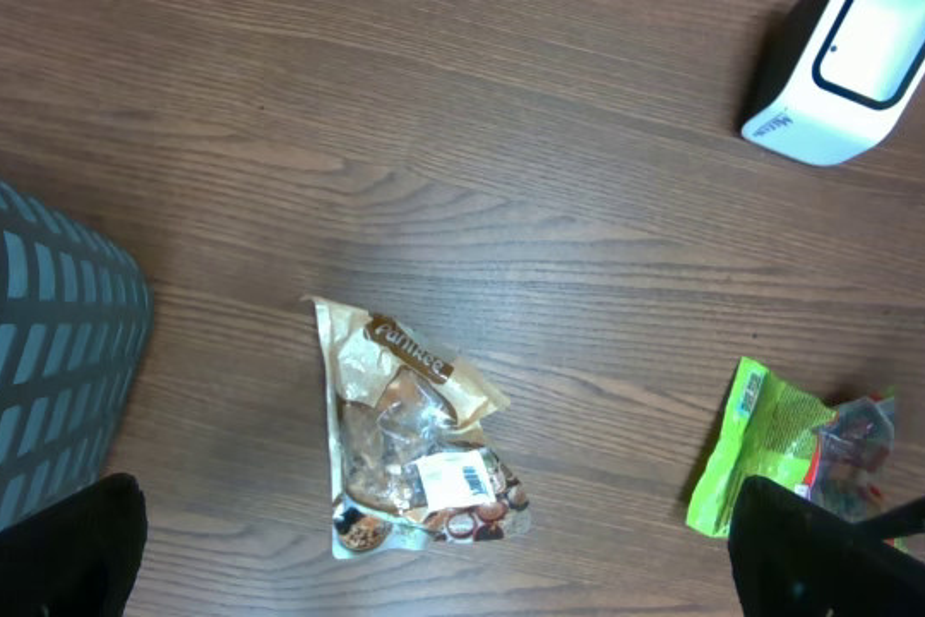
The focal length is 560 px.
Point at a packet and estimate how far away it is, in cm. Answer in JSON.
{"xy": [425, 489], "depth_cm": 39.2}
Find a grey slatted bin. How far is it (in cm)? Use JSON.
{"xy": [14, 299], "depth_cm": 21.0}
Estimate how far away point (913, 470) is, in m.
0.468
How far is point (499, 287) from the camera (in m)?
0.437
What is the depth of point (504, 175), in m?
0.438
